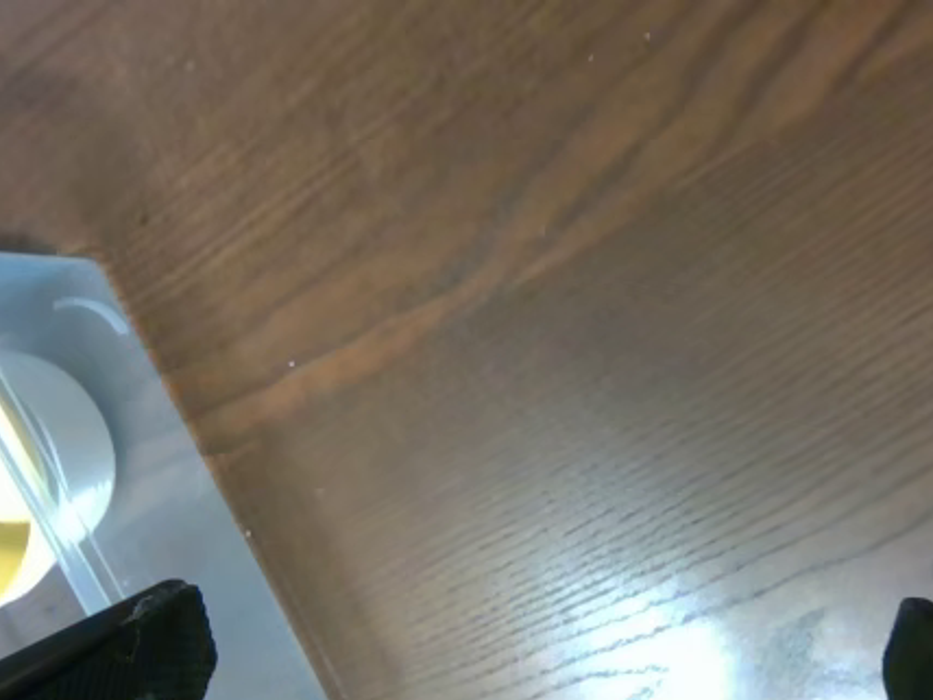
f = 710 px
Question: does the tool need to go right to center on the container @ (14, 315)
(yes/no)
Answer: No.

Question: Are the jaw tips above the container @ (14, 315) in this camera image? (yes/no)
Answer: No.

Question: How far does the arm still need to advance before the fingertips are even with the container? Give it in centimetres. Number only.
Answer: 19.2

